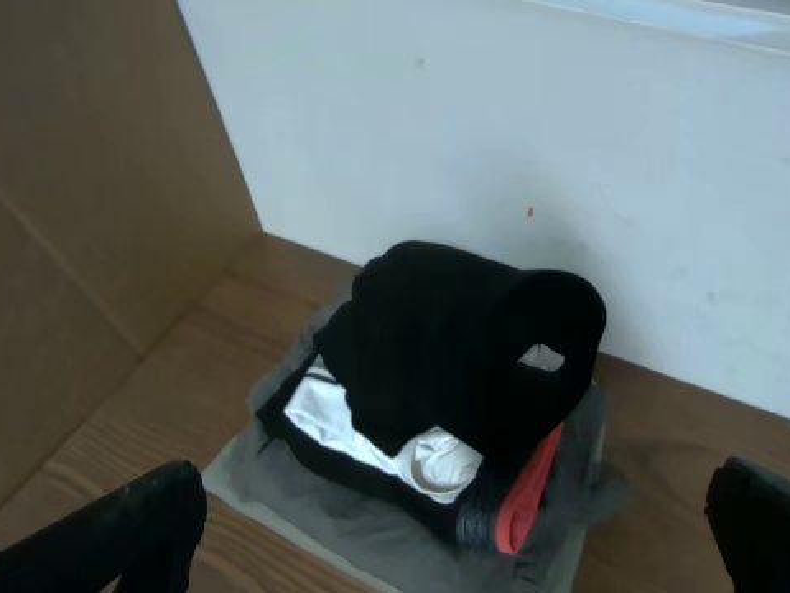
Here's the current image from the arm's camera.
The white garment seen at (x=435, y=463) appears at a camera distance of 429 mm.
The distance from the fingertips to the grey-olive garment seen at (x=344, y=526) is 382 mm.
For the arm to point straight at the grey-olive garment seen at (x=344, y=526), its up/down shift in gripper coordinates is 285 mm down.
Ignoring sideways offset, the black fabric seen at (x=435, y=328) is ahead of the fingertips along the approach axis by 320 mm.
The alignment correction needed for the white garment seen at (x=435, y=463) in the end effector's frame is 20 mm left and 237 mm down.
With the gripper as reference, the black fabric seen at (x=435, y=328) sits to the left.
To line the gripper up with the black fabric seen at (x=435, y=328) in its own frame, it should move 22 mm left and 149 mm down.
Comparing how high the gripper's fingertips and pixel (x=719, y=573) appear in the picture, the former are higher.
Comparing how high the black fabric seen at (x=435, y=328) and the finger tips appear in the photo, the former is higher.
